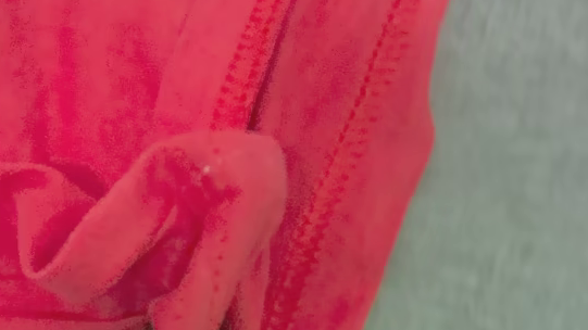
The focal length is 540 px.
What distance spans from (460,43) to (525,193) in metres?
0.033

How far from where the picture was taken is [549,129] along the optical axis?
0.381ft

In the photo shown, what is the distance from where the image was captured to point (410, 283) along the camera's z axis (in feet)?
0.329

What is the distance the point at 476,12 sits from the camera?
0.411 feet

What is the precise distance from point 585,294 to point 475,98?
4.1 centimetres

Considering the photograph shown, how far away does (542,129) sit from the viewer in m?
0.116

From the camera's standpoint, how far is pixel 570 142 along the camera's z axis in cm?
11.6

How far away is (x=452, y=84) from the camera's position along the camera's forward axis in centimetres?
11.7

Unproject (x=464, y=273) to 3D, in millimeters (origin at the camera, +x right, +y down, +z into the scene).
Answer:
(30, 20, 103)

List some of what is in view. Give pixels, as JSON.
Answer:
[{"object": "red hem", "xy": [186, 219]}]

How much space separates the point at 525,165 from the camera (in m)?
0.112

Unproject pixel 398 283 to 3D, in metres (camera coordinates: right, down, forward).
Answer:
(0.018, 0.021, 0.100)

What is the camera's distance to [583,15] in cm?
12.8
